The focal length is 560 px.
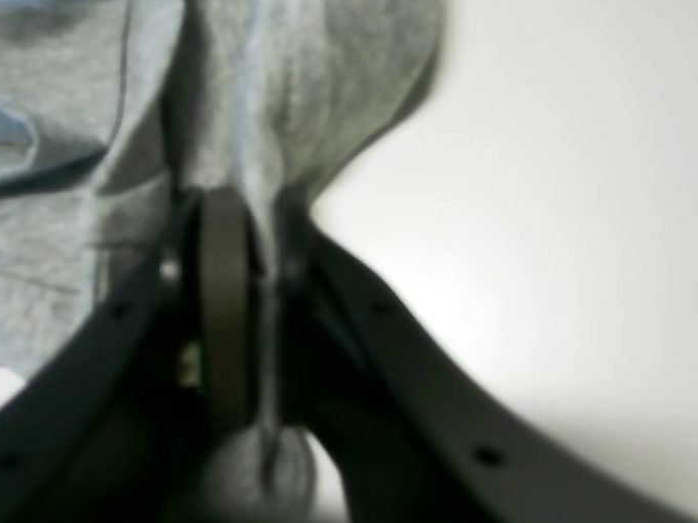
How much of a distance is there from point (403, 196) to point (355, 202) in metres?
0.01

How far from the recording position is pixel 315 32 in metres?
0.11

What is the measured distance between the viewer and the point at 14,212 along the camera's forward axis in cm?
12.2

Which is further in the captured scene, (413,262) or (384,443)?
(413,262)

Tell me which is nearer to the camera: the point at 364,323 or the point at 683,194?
the point at 364,323

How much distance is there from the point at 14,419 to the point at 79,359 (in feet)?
0.04

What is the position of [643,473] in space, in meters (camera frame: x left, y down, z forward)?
(-0.060, 0.044, 0.130)

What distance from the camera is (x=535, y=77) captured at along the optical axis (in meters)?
0.15

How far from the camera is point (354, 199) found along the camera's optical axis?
0.15m

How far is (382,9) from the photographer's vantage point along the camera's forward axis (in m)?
0.12

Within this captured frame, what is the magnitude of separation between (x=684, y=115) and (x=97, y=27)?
0.466ft

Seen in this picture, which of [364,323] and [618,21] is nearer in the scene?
[364,323]

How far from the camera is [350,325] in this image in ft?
0.27

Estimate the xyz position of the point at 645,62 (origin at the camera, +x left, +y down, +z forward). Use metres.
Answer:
(-0.071, -0.049, 0.151)

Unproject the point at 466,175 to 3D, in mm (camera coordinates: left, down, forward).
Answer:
(-28, -22, 148)

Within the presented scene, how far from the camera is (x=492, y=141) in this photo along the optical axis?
150mm

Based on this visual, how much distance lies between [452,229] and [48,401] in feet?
0.34

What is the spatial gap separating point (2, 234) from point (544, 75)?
0.14 m

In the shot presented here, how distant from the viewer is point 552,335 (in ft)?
0.45

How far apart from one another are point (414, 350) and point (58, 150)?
0.09 metres

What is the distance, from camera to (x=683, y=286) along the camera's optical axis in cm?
13.8
